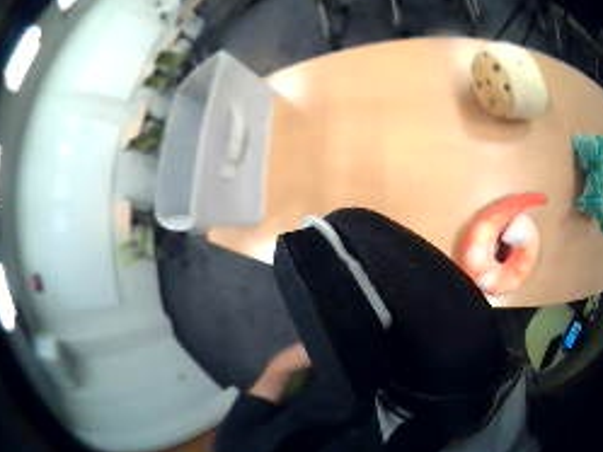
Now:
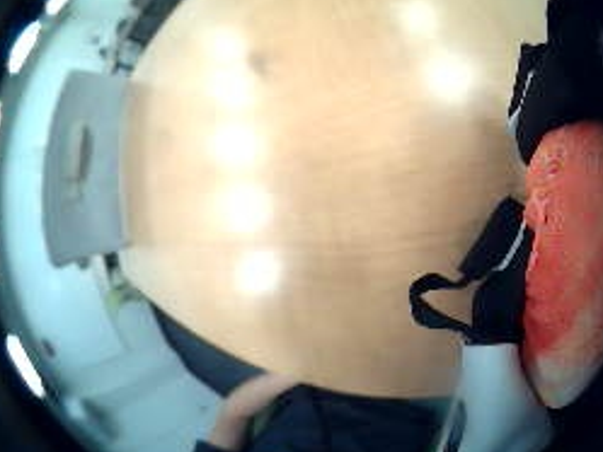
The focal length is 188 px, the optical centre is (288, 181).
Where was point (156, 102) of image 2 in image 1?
[328, 140]
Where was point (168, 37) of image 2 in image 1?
[335, 88]
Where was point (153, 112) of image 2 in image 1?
[325, 146]
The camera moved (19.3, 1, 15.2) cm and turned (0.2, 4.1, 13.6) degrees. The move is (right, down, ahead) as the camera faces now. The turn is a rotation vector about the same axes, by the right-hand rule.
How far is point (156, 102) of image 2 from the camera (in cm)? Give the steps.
Match in image 1: (328, 140)
Lens distortion: too large to triangulate
Depth ≈ 18.9 cm
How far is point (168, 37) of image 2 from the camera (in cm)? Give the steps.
Match in image 1: (335, 88)
Lens distortion: too large to triangulate
Depth ≈ 19.2 cm
